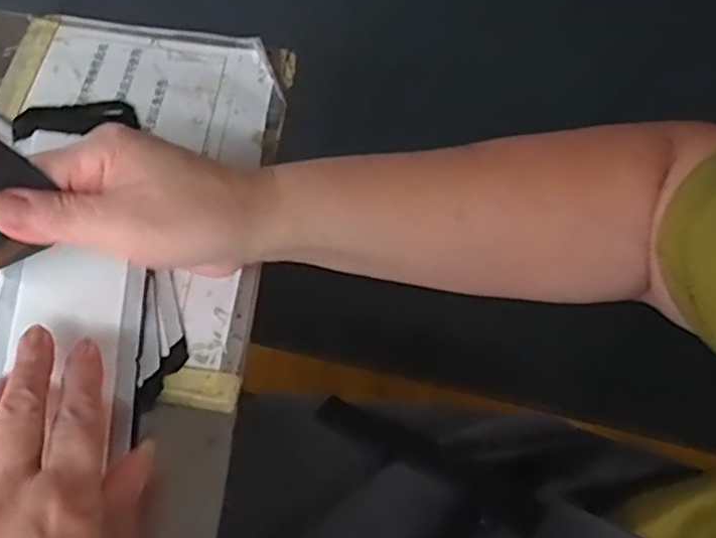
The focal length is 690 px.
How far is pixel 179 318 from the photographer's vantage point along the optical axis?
1.082ft

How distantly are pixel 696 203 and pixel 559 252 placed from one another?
5.9cm

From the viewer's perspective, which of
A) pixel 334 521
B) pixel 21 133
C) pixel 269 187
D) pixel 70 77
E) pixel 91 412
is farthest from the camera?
pixel 334 521

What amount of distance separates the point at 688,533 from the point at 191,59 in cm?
32.7

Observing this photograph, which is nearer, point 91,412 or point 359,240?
point 91,412

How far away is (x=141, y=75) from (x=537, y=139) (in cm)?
22.4

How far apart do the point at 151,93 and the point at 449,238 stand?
0.19 m

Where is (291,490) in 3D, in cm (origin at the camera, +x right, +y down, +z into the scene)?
(-5.1, 15.2, 50.3)

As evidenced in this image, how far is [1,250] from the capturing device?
27.4cm

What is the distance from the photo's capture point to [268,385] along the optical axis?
120.2 cm

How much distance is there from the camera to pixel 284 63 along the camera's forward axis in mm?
409

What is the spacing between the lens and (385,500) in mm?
479

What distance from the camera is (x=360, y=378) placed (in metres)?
1.22

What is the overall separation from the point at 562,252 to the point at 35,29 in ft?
1.08

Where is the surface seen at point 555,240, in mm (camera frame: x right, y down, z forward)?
(85, -15, 332)

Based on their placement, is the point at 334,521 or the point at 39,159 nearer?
the point at 39,159

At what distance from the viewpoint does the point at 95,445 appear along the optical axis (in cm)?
24.9

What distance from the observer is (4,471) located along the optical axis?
0.23 meters

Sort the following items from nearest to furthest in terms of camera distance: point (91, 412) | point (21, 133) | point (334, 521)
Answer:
point (91, 412)
point (21, 133)
point (334, 521)

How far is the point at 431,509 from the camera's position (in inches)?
18.25

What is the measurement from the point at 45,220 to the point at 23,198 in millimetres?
13

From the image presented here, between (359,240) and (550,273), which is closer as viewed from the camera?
(359,240)

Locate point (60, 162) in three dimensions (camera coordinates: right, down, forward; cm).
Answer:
(-12.6, -4.5, 27.1)
